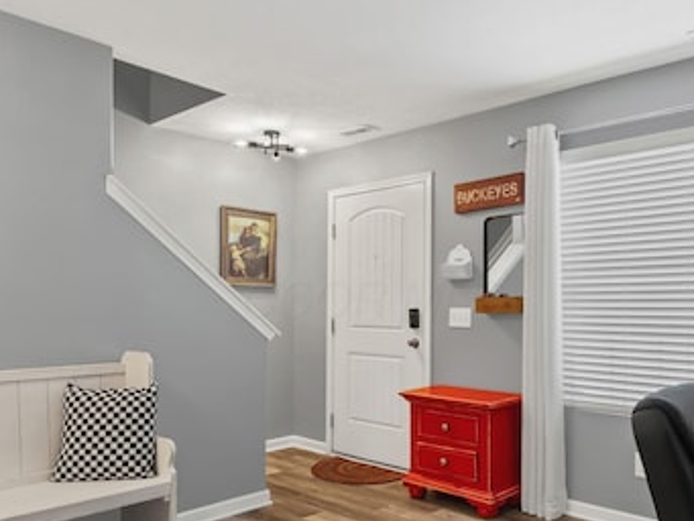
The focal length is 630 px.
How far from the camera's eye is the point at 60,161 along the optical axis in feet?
10.4

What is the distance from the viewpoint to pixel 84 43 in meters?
3.31

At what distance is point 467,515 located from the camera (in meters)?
3.67

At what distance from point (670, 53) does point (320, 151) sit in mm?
2882

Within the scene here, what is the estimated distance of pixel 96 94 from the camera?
3321mm

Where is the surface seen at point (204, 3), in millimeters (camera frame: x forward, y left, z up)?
(2916, 631, 1143)

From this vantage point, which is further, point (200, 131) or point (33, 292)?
point (200, 131)

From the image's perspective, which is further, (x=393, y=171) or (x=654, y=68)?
(x=393, y=171)

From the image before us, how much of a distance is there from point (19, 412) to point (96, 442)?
1.26 ft

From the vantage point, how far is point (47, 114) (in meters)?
3.14

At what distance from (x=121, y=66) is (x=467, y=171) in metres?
2.50

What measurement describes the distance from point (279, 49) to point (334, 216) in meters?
2.02

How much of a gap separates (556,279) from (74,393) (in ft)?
8.82

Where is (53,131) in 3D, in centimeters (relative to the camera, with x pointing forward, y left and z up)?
(315, 142, 62)

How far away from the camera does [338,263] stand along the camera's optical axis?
206 inches

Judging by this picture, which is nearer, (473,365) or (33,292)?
(33,292)

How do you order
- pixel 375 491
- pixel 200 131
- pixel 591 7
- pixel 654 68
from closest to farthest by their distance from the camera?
pixel 591 7, pixel 654 68, pixel 375 491, pixel 200 131

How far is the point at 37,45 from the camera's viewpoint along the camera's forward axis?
10.3 ft

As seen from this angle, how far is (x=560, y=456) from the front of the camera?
3632mm

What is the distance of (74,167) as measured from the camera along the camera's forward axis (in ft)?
10.5

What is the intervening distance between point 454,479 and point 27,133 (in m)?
3.03

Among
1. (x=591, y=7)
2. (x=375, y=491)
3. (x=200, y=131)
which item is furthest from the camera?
(x=200, y=131)

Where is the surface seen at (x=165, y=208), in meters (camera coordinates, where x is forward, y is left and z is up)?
(4.80, 1.35, 0.38)
